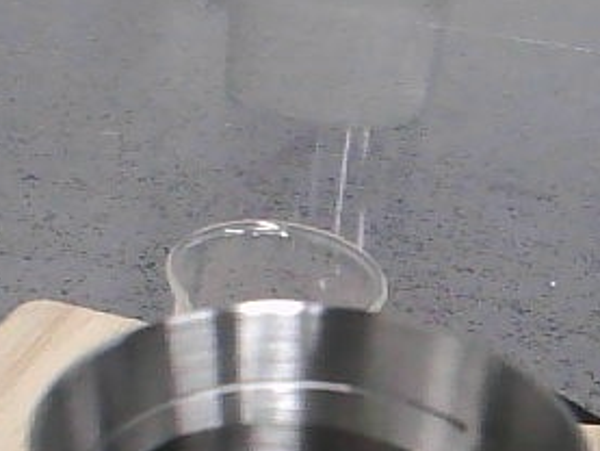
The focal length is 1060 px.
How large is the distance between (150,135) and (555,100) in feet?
0.818

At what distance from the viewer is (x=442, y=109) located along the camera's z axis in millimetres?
590

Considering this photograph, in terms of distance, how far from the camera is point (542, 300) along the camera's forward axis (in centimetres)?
40.5

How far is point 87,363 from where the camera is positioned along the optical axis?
100 mm

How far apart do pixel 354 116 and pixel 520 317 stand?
205 millimetres

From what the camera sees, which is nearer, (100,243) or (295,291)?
(295,291)

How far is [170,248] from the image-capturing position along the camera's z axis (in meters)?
0.412

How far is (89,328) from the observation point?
31.9cm

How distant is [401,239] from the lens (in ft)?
1.442

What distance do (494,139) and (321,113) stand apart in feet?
0.298

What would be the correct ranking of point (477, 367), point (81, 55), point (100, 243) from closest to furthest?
point (477, 367), point (100, 243), point (81, 55)

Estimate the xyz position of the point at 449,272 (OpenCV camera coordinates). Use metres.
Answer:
(0.059, 0.018, 0.418)

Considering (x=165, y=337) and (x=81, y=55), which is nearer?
(x=165, y=337)

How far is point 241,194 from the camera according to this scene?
463 millimetres

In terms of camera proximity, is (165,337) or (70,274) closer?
(165,337)

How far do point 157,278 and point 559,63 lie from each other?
0.391m

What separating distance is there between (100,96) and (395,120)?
15.3 centimetres

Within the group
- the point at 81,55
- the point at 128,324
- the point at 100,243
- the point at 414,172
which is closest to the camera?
the point at 128,324

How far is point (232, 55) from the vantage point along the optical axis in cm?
63.5

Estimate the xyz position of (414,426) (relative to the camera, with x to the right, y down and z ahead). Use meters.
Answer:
(0.012, 0.021, 0.109)

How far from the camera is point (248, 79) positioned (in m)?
0.602

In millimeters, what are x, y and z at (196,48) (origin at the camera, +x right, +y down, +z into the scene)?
(-62, -104, 639)

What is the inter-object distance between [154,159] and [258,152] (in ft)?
0.168
